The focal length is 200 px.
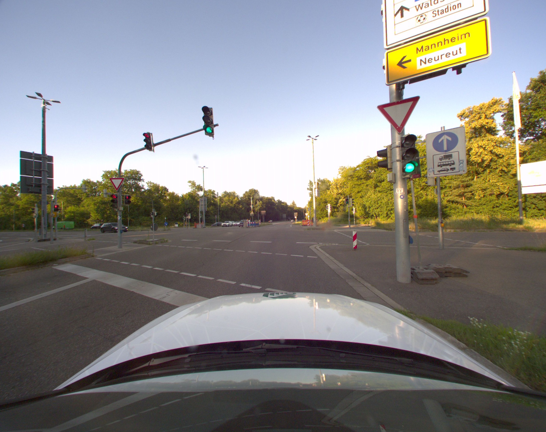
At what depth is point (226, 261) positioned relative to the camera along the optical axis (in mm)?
7332

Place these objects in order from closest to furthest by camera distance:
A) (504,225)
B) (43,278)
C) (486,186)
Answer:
(43,278) → (504,225) → (486,186)

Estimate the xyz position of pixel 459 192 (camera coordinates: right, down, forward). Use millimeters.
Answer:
(30209, -3688, 33725)

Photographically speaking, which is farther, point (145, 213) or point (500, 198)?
point (145, 213)

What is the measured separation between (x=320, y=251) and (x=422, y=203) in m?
35.1

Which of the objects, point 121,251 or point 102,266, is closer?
point 102,266

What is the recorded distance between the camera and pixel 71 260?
26.2 feet

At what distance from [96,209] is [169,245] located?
69855mm

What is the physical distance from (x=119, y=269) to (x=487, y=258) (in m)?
11.5

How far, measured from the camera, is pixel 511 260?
19.3 ft

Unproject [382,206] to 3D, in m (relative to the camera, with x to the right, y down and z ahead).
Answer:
(20.03, -1.60, 38.77)

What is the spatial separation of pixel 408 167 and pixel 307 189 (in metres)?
75.1

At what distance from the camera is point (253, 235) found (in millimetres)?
17745

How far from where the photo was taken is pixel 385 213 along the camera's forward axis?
38.1m

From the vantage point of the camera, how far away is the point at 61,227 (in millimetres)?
51245

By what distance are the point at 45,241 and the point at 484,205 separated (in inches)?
2163

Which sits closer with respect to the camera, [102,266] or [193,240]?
[102,266]

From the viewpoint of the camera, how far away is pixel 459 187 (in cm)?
3494

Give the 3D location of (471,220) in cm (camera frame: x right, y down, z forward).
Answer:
(1474, 45, 1543)

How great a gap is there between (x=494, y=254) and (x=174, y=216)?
7026 centimetres

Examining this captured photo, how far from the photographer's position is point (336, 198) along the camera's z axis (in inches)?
2493

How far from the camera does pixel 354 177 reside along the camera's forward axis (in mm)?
50862

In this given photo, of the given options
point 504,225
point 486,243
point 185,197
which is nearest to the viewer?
point 486,243
